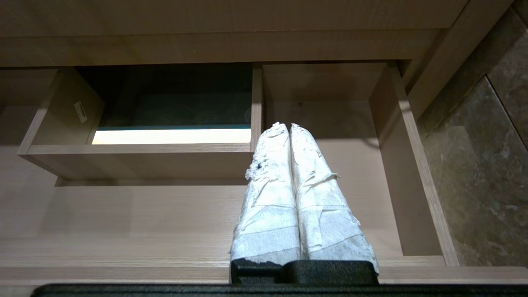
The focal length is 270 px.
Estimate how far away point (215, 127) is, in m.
0.663
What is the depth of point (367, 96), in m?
0.622
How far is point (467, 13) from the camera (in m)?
0.384
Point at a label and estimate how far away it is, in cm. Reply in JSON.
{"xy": [79, 109], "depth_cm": 58.2}
